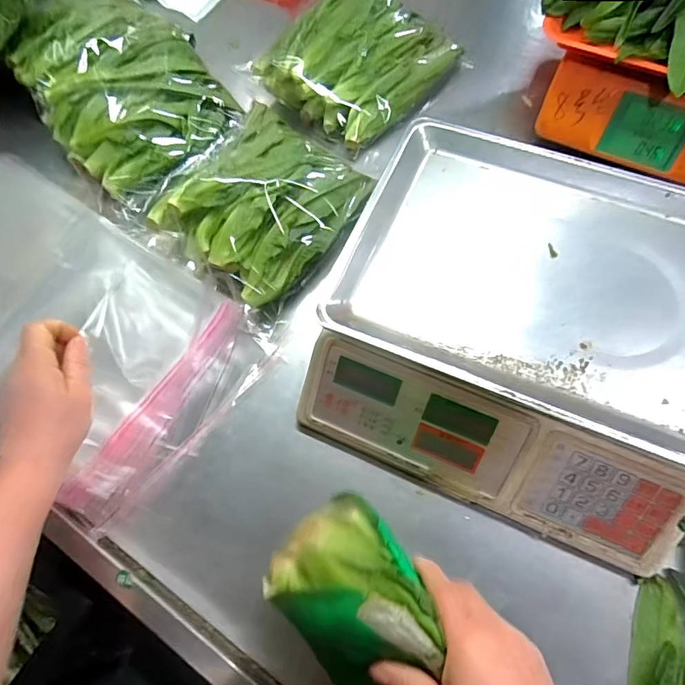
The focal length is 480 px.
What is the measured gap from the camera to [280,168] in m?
0.505

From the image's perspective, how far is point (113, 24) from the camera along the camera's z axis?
24.63 inches

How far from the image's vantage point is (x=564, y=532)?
0.400 m

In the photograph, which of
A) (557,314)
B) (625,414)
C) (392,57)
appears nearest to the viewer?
(625,414)

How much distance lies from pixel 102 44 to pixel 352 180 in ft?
1.248

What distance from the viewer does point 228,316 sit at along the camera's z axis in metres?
0.508

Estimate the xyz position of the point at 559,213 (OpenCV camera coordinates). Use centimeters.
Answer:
(19.7, -11.6, 43.1)

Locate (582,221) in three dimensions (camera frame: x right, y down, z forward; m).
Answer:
(0.213, -0.107, 0.424)

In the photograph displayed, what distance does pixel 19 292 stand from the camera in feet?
1.766

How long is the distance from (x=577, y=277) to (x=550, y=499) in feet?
0.618

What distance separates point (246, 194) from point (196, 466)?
271 mm

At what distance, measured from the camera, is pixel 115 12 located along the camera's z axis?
63.3 centimetres

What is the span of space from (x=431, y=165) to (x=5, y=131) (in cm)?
57.8

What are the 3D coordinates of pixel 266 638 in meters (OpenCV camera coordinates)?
(-0.065, 0.253, 0.410)

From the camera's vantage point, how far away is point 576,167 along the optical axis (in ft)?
1.441

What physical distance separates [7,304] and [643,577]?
67.5cm

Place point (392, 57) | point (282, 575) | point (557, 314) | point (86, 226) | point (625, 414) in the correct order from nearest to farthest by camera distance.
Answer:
point (282, 575) < point (625, 414) < point (557, 314) < point (86, 226) < point (392, 57)

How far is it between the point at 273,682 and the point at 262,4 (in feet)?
2.773

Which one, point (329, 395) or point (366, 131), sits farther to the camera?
point (366, 131)

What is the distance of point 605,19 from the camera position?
0.487 metres

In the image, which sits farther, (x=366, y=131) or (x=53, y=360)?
(x=366, y=131)

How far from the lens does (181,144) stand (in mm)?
555
